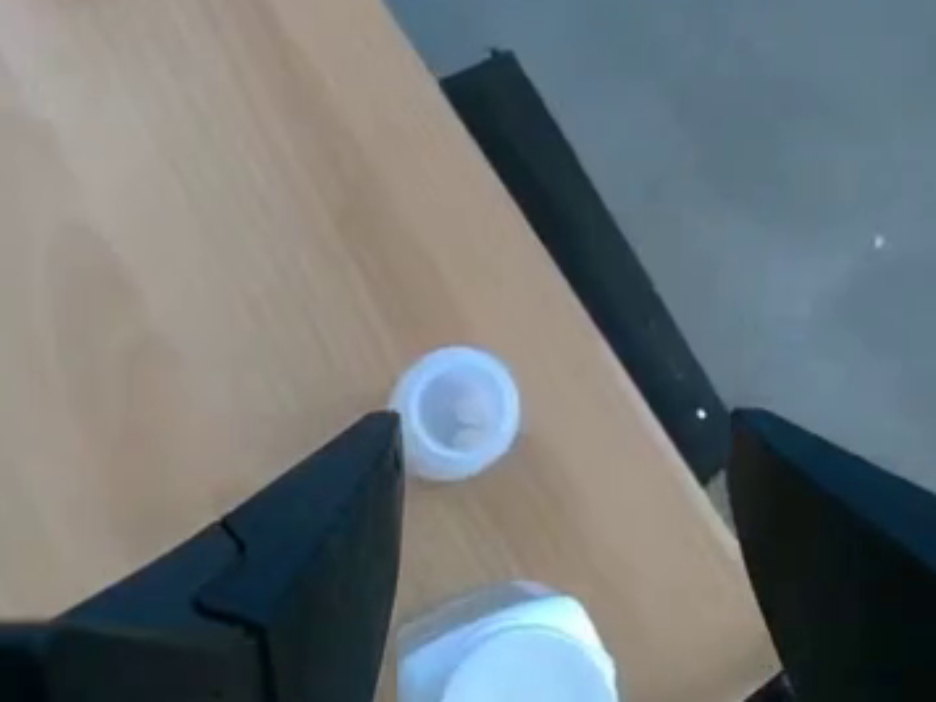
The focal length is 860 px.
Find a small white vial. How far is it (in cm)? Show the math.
Pixel: (458, 408)
Edge pixels: (440, 348), (475, 475)
Size in the image = √((475 − 440)² + (475 − 348)²) = 132 px
True size ≈ 3.2 cm
Depth = focal length × true size / size in the image = 860 × 3.2 / 132 = 20.8 cm
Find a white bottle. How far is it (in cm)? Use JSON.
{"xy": [508, 687], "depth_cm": 17.6}
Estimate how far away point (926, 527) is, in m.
0.07
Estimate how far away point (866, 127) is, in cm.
149.8
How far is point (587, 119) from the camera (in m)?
1.42
